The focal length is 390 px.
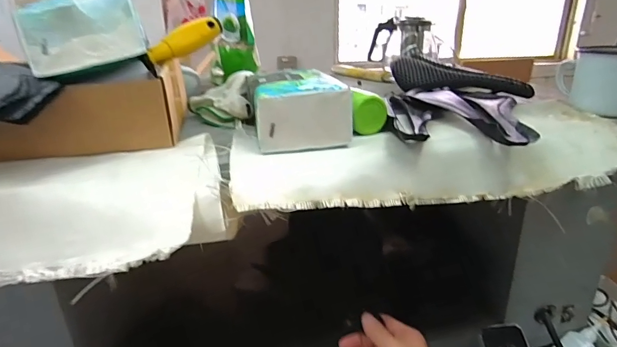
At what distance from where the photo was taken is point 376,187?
412 millimetres

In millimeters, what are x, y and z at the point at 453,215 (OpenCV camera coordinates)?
(254, 72, 668)

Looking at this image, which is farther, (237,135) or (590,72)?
(590,72)

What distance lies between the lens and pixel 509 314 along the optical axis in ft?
2.098

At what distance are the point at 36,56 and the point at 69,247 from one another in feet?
0.587

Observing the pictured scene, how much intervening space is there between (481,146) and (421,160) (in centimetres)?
8.2

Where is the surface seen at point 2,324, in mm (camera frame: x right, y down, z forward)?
(-331, 163, 451)

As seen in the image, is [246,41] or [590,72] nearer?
[590,72]

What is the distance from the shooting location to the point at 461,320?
2.247ft

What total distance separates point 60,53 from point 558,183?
1.779 feet

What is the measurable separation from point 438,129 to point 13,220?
17.48 inches

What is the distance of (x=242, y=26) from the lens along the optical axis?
73.9 cm

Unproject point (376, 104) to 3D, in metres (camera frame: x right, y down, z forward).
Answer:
(0.082, -0.083, 0.458)

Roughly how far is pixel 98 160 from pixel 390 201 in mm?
312

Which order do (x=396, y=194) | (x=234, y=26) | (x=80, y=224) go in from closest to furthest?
(x=80, y=224)
(x=396, y=194)
(x=234, y=26)

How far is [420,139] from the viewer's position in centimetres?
41.7

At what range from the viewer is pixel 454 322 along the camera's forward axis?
688 mm

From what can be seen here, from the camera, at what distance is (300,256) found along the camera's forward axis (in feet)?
2.351

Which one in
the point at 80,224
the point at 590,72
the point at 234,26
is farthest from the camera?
the point at 234,26

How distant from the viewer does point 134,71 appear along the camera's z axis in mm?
449

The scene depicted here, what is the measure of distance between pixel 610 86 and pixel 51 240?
720mm

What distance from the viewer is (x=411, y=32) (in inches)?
34.96

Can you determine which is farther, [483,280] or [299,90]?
[483,280]
